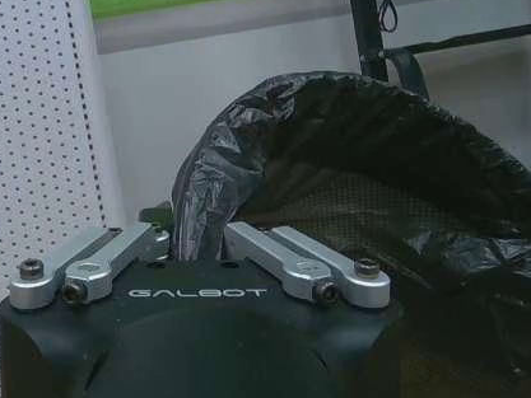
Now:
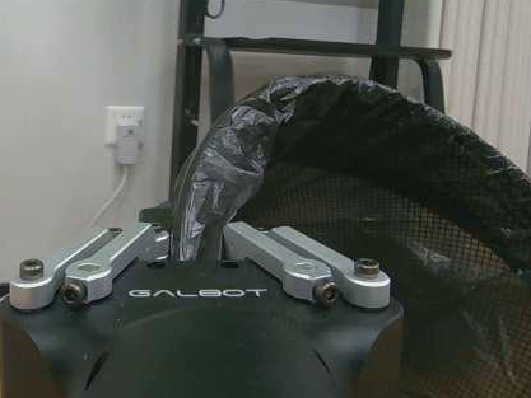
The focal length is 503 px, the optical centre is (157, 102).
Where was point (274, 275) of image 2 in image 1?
on the gripper
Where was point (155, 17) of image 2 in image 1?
[332, 41]
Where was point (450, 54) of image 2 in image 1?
out of view
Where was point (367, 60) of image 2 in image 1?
out of view
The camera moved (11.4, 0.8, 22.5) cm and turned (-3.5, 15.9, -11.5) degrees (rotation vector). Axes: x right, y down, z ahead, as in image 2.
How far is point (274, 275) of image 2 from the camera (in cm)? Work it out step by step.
In image 1: it moves with the camera, so can't triangulate
Depth ≈ 14.8 cm
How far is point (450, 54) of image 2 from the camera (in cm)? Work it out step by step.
In image 1: out of view, so can't triangulate
Depth ≈ 100.8 cm
